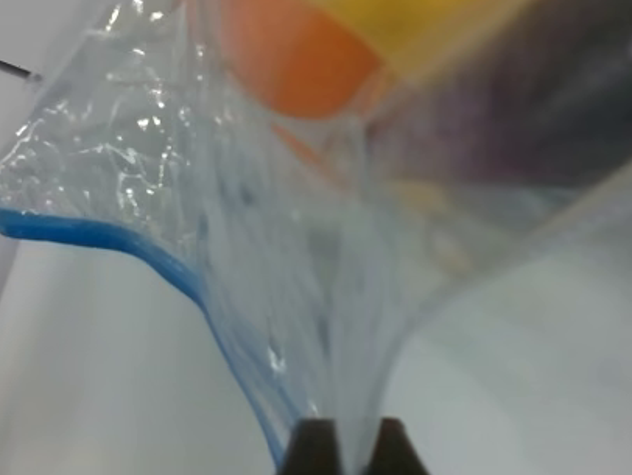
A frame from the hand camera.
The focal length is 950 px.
Give me the direct distance from the point at (623, 405) to the point at (610, 223). In centimeters, please. Tell me briefly. It comes to 4.1 cm.
Give me the direct distance from the point at (35, 463) to the point at (428, 404). In centimeters, please. Tell me briefly. It comes to 35.8 cm.
Give me the direct distance from the point at (13, 405) to the point at (220, 466). In centimeters, please. Tell me briefly. It comes to 31.4 cm.
Is it the case that the point at (218, 358) is closer to the camera than the point at (428, 404)? (Y/N) N.
What's the camera's distance to the point at (13, 405), in centimeters? Tell me briefly. Estimated at 61.0 cm.
ok so the point at (220, 466) and the point at (35, 463), which one is further away from the camera in this shot
Tell me briefly. The point at (35, 463) sits farther back.
depth from camera for the point at (610, 223)
In centimeters, please. Tell me briefly. The camera is 20.9 cm from the point at (610, 223).
